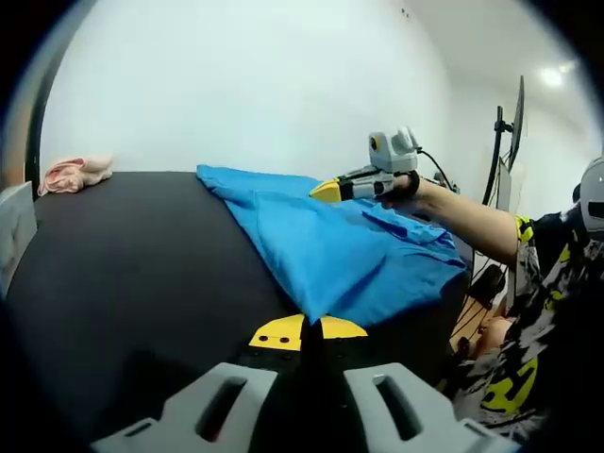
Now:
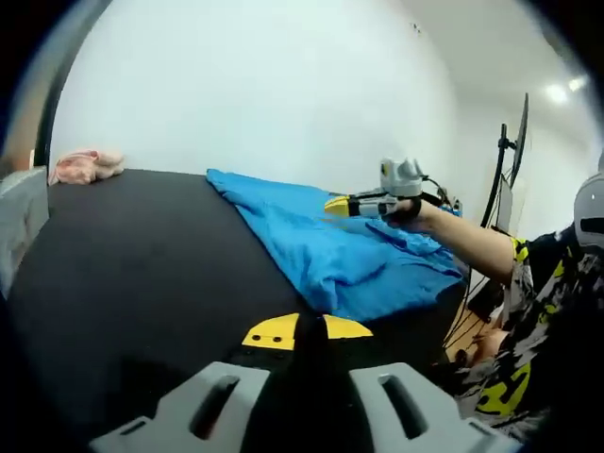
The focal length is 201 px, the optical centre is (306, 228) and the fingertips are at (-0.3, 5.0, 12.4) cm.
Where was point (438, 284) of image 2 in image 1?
[441, 276]
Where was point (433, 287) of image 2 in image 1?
[437, 279]
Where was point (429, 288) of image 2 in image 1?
[433, 281]
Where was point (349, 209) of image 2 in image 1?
[341, 193]
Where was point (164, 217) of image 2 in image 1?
[151, 220]
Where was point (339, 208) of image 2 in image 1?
[329, 191]
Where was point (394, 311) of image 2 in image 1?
[398, 311]
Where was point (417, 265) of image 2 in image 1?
[419, 255]
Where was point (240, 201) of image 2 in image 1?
[229, 196]
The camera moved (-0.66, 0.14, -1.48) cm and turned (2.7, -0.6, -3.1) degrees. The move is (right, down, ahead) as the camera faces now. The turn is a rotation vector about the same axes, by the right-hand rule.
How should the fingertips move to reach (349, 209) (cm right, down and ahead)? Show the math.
Match in image 1: (341, 193)
Lens distortion: small
Without the rotation = (341, 193) rotated by (-2.7, 0.6, 3.1) degrees = (345, 205)
Disparity in x = 345 - 349 = -4 px, too small to triangulate
Depth by eye ≈ 34.8 cm
Right of the camera ≈ 7.6 cm
Down from the camera ≈ -3.2 cm
Offset = (right, down, depth) - fingertips = (7.6, -3.2, 34.8) - (-0.3, 5.0, 12.4) = (7.9, -8.2, 22.4) cm
Between the fingers? no
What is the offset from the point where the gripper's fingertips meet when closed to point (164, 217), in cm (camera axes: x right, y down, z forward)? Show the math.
Match in image 1: (151, 220)
Lens distortion: too large to triangulate
Depth by eye ≈ 21.7 cm
Right of the camera ≈ -18.8 cm
Down from the camera ≈ -1.4 cm
Offset = (right, down, depth) - fingertips = (-18.8, -1.4, 21.7) - (-0.3, 5.0, 12.4) = (-18.5, -6.4, 9.3) cm
Between the fingers? no
